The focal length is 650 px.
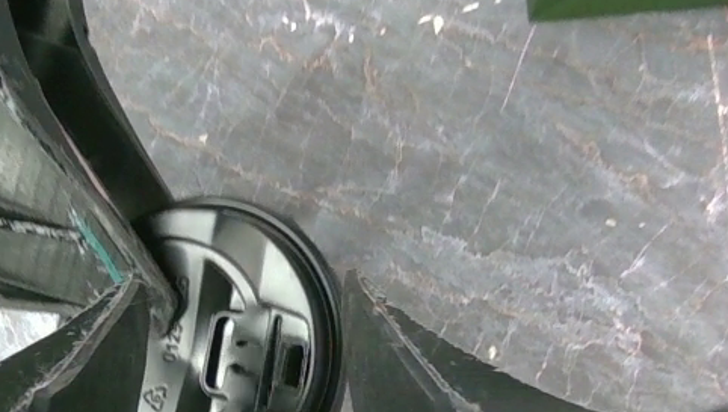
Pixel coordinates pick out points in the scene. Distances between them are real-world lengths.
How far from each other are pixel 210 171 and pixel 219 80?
50 mm

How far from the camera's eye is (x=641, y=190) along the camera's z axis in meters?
0.300

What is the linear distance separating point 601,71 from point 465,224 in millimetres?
94

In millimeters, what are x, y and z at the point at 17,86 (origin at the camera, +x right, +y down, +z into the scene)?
(-81, -28, 142)

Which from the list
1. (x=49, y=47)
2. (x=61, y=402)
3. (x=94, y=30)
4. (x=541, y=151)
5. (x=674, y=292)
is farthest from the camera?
(x=94, y=30)

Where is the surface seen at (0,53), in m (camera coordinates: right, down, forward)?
(-0.083, -0.035, 0.138)

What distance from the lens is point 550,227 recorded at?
29.8 cm

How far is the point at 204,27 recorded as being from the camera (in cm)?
34.4

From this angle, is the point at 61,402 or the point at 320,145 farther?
the point at 320,145

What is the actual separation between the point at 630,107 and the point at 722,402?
0.126 meters

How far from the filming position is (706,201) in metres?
0.297

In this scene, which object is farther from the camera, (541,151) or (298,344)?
(541,151)

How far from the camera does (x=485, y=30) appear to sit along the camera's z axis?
32.9cm

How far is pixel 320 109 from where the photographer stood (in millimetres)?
323

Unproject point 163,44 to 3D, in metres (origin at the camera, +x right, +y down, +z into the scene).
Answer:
(-0.109, -0.088, 0.344)

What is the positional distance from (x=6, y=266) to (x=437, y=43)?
23.2 cm

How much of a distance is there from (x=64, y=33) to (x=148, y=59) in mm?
159

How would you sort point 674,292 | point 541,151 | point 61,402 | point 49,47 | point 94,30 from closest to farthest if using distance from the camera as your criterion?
1. point 61,402
2. point 49,47
3. point 674,292
4. point 541,151
5. point 94,30

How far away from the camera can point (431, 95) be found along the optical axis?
1.052 feet

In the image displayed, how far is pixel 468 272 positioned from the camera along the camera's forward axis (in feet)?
0.965

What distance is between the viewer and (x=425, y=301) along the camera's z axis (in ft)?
0.957

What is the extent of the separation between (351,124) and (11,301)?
0.631ft

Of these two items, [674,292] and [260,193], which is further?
[260,193]
